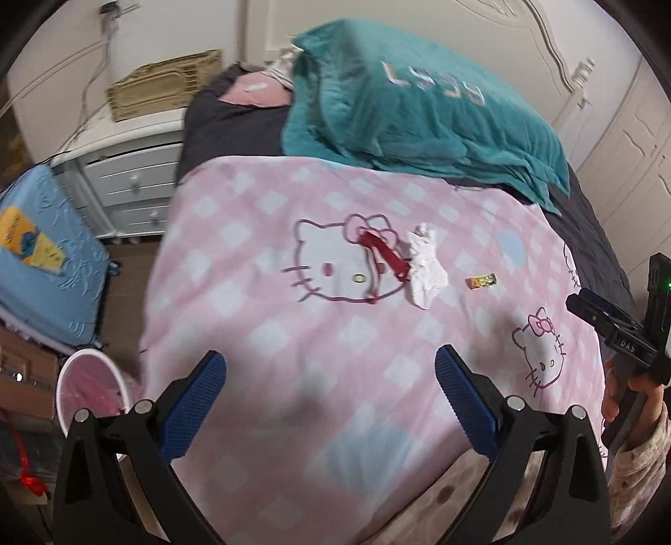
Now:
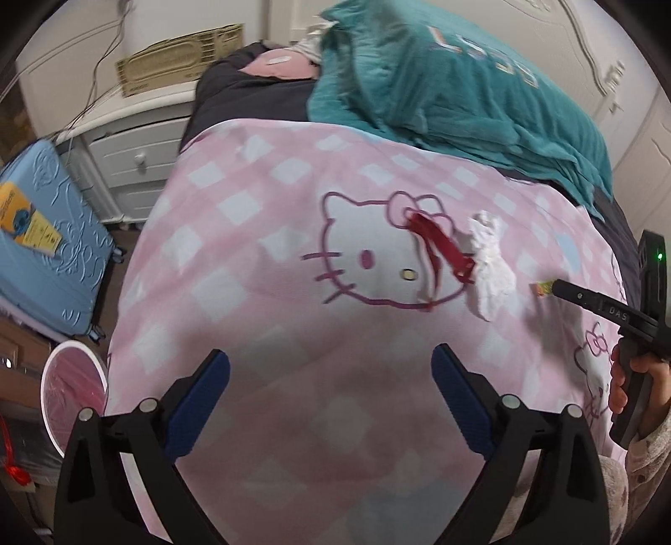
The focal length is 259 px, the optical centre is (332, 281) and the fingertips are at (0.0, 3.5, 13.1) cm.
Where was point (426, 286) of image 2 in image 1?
[372, 285]
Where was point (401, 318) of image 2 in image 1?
[353, 310]
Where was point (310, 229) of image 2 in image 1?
[287, 250]
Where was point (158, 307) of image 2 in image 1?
[184, 312]
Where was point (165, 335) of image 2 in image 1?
[193, 332]
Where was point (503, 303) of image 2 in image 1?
[436, 295]
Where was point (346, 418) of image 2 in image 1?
[317, 388]
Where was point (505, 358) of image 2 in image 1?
[438, 336]
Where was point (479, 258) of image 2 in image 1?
[415, 263]
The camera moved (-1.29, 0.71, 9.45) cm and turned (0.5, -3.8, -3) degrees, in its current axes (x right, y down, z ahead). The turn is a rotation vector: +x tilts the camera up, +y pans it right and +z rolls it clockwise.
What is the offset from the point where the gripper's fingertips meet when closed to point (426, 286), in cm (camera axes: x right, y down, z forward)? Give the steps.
In image 1: (372, 285)
Lens distortion: too large to triangulate
Estimated depth ≈ 21.6 cm
Right of the camera ≈ 8.2 cm
Down from the camera ≈ 0.5 cm
Offset = (right, down, depth) - fingertips = (8.2, 0.5, 21.6) - (0.0, 3.5, 13.1) = (8.2, -3.0, 8.5) cm
Is that point where the fingertips would close? no
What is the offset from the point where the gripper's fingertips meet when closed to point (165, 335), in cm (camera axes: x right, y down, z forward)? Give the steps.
In image 1: (193, 332)
Lens distortion: too large to triangulate
Estimated depth ≈ 16.7 cm
Right of the camera ≈ -12.9 cm
Down from the camera ≈ 4.2 cm
Offset = (right, down, depth) - fingertips = (-12.9, 4.2, 16.7) - (0.0, 3.5, 13.1) = (-12.9, 0.7, 3.6) cm
Is that point where the fingertips would close? no
